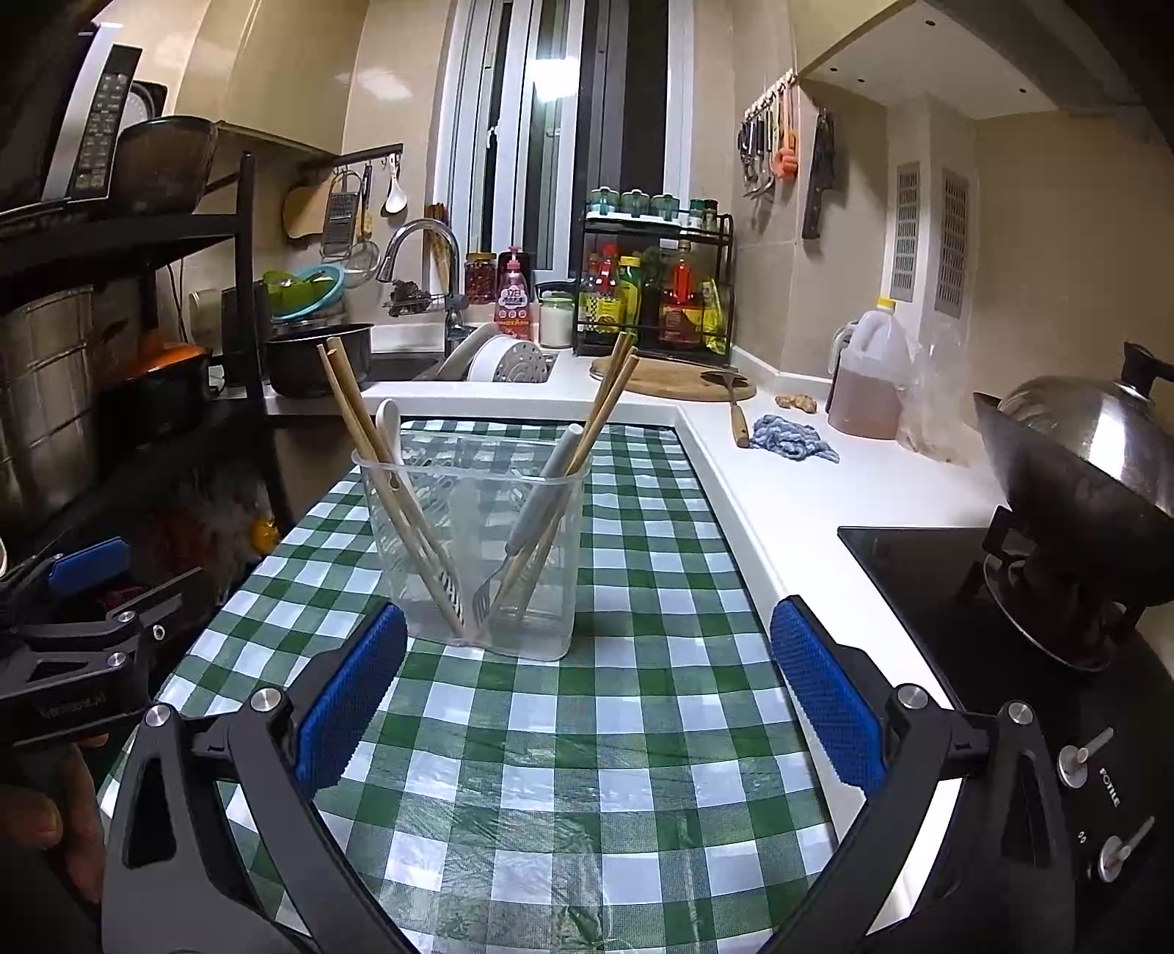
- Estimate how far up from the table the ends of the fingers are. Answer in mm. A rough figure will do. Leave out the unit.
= 171
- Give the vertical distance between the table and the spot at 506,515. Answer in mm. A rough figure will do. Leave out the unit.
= 119
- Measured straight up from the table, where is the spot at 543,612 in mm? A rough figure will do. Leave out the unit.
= 42
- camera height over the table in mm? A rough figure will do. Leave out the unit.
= 260
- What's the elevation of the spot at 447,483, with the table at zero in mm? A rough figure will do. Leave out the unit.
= 139
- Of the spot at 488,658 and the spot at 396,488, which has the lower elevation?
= spot at 488,658
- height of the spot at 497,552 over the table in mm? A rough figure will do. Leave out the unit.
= 90
